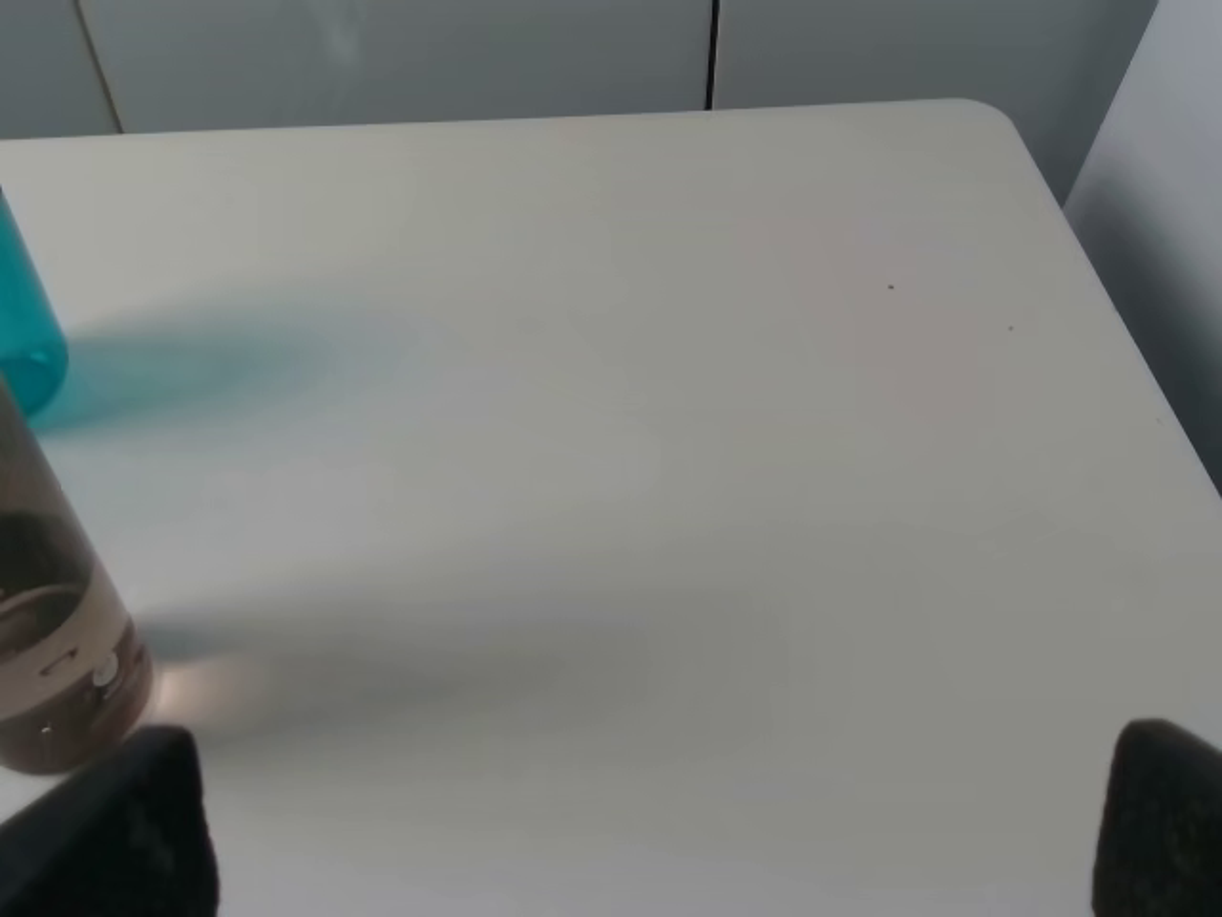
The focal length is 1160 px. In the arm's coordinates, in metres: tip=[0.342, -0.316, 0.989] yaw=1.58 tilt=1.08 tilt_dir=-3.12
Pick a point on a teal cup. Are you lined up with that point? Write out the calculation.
Teal cup: pixel (21, 323)
Where the gripper would land if lowered vertically: below the picture
Error right in the picture ≈ -0.240 m
Error up in the picture ≈ 0.301 m
Picture right, in the arm's axes = (cos(yaw), sin(yaw)) = (cos(1.58), sin(1.58)) = (-0.009, 1.000)
Picture up, in the arm's axes = (-sin(yaw), cos(yaw)) = (-1.000, -0.009)
Move = error right × picture right + error up × picture up = -0.240 × (-0.009, 1.000) + 0.301 × (-1.000, -0.009) = (-0.299, -0.243) m
Target = tip + move = (0.342, -0.316) + (-0.299, -0.243) = (0.043, -0.559) m
Length of the move = √((-0.299)² + (-0.243)²) = 0.385 m
Lined up (within 0.02 m)? 0.385 ≥ 0.02, so no
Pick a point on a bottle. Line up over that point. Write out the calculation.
Bottle: pixel (46, 614)
Where the gripper would land if lowered vertically: below the picture
Error right in the picture ≈ -0.163 m
Error up in the picture ≈ 0.131 m
Picture right, in the arm's axes = (cos(yaw), sin(yaw)) = (cos(1.58), sin(1.58)) = (-0.009, 1.000)
Picture up, in the arm's axes = (-sin(yaw), cos(yaw)) = (-1.000, -0.009)
Move = error right × picture right + error up × picture up = -0.163 × (-0.009, 1.000) + 0.131 × (-1.000, -0.009) = (-0.130, -0.164) m
Target = tip + move = (0.342, -0.316) + (-0.130, -0.164) = (0.212, -0.480) m
Length of the move = √((-0.130)² + (-0.164)²) = 0.209 m
Lined up already (within 0.02 m)? 0.209 ≥ 0.02, so no
